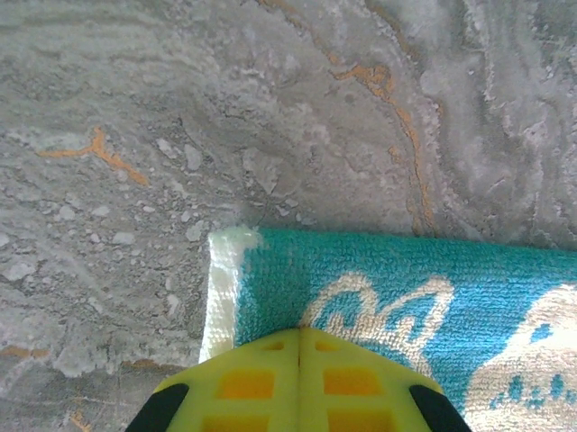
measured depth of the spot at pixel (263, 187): 83 mm
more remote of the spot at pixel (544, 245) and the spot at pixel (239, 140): The spot at pixel (544, 245)
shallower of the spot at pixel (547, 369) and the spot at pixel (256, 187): The spot at pixel (256, 187)
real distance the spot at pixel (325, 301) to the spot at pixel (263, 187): 32 mm
